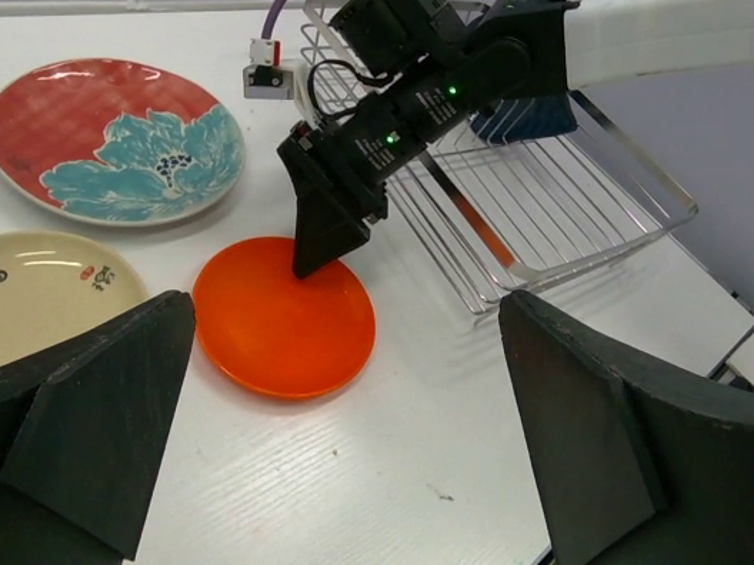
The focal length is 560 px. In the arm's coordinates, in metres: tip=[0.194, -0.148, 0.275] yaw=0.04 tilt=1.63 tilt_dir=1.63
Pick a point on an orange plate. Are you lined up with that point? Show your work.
Orange plate: at (282, 321)
Where the gripper would land, going straight down: (210, 550)
Gap right in the image ≈ 0.027 m
Gap up in the image ≈ 0.170 m
Image right, in the arm's axes = (cos(yaw), sin(yaw)) = (cos(0.04), sin(0.04)) = (0.999, 0.040)
Image up, in the arm's axes = (-sin(yaw), cos(yaw)) = (-0.040, 0.999)
Move = gap right × image right + gap up × image up = 0.027 × (0.999, 0.040) + 0.170 × (-0.040, 0.999) = (0.020, 0.171) m
New position = tip + move = (0.194, -0.148) + (0.020, 0.171) = (0.214, 0.023) m
Distance to move = √(0.020² + 0.171²) = 0.172 m
Lined up (within 0.02 m)? 0.172 ≥ 0.02, so no
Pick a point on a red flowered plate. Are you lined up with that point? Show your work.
Red flowered plate: at (113, 143)
Where the gripper would land, going straight down: (210, 550)
Gap right in the image ≈ -0.147 m
Gap up in the image ≈ 0.319 m
Image right, in the arm's axes = (cos(yaw), sin(yaw)) = (cos(0.04), sin(0.04)) = (0.999, 0.040)
Image up, in the arm's axes = (-sin(yaw), cos(yaw)) = (-0.040, 0.999)
Move = gap right × image right + gap up × image up = -0.147 × (0.999, 0.040) + 0.319 × (-0.040, 0.999) = (-0.160, 0.313) m
New position = tip + move = (0.194, -0.148) + (-0.160, 0.313) = (0.034, 0.165) m
Distance to move = √((-0.160)² + 0.313²) = 0.352 m
Lined up (within 0.02 m)? 0.352 ≥ 0.02, so no
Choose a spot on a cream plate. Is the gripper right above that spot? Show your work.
Cream plate: at (13, 306)
Where the gripper would land, going straight down: (210, 550)
Gap right in the image ≈ -0.164 m
Gap up in the image ≈ 0.141 m
Image right, in the arm's axes = (cos(yaw), sin(yaw)) = (cos(0.04), sin(0.04)) = (0.999, 0.040)
Image up, in the arm's axes = (-sin(yaw), cos(yaw)) = (-0.040, 0.999)
Move = gap right × image right + gap up × image up = -0.164 × (0.999, 0.040) + 0.141 × (-0.040, 0.999) = (-0.169, 0.134) m
New position = tip + move = (0.194, -0.148) + (-0.169, 0.134) = (0.025, -0.014) m
Distance to move = √((-0.169)² + 0.134²) = 0.216 m
Lined up (within 0.02 m)? 0.216 ≥ 0.02, so no
